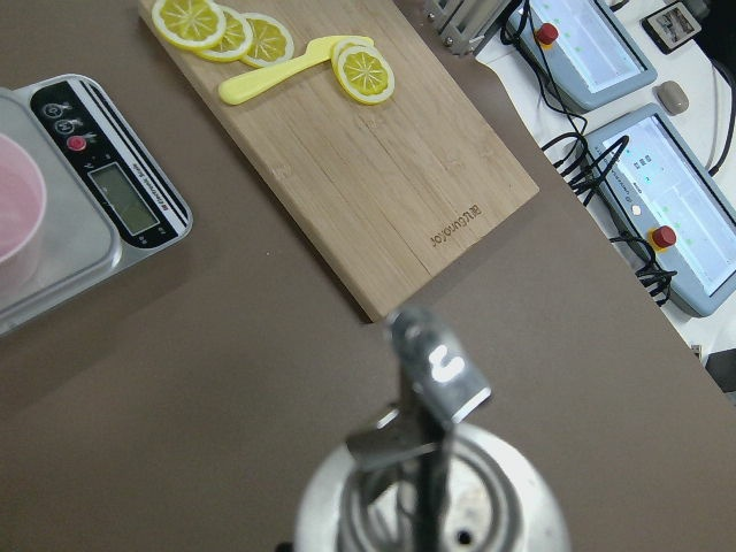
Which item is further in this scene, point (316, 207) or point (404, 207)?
point (404, 207)

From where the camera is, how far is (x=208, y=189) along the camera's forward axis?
0.418 meters

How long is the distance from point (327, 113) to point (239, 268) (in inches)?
6.41

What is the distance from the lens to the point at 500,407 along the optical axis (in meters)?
0.449

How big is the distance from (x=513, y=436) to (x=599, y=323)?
6.32 inches

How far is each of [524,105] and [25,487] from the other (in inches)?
27.88

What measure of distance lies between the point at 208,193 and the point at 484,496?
1.048 feet

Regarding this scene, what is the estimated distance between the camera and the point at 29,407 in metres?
0.322

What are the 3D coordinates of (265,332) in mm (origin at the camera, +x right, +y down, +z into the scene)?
(-77, 44, 395)

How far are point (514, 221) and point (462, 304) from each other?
0.382ft

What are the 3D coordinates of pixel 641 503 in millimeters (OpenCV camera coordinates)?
(241, 203, 470)

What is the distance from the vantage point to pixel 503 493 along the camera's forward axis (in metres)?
0.181

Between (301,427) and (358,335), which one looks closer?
(301,427)

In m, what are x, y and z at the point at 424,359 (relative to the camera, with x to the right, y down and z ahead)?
(0.017, 0.026, 0.163)

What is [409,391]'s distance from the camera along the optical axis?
0.173 metres

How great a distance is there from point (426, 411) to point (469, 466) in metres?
0.031

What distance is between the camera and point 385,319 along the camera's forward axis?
1.434 feet

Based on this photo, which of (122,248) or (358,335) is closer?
(122,248)

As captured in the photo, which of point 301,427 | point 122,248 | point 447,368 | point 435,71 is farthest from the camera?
point 435,71

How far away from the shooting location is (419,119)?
19.94 inches

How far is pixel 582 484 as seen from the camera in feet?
1.487

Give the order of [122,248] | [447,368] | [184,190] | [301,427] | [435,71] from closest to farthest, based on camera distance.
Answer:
[447,368] → [122,248] → [301,427] → [184,190] → [435,71]

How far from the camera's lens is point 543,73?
76.1cm
